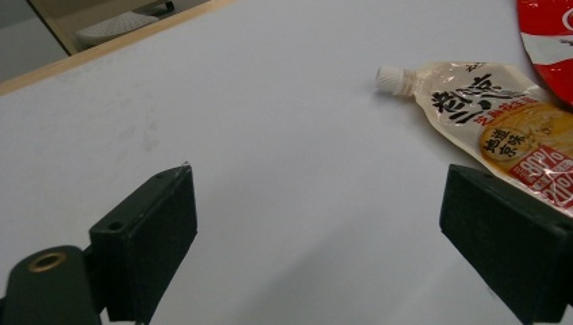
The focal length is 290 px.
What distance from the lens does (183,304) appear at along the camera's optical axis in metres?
0.147

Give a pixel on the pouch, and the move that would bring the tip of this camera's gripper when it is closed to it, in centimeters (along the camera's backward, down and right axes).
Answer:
[502,129], offset (-5.9, -2.7, 11.8)

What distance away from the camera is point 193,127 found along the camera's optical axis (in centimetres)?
23.2

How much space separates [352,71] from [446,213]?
0.188 metres

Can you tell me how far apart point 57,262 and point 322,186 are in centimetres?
14.1

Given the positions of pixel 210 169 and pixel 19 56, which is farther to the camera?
pixel 19 56

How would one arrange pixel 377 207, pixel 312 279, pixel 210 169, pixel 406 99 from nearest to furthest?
pixel 312 279
pixel 377 207
pixel 210 169
pixel 406 99

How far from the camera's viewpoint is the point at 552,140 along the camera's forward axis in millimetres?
158

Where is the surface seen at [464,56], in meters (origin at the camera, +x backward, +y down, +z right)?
(-0.250, -0.091, 0.152)

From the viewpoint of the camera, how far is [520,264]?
2.61 inches

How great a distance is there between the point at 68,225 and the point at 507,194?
0.750 feet

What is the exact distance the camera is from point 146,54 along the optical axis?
12.59 inches

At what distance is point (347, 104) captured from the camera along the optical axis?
22.7 cm

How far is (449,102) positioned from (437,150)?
0.138 feet

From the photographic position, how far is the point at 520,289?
67 mm

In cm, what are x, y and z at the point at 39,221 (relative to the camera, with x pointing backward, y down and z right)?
(-19.2, 3.9, -16.3)

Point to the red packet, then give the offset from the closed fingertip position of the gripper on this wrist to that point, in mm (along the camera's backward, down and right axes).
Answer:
(547, 41), offset (-129, -108, 207)

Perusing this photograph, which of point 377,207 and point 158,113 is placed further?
point 158,113

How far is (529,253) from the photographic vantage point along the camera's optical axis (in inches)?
2.52
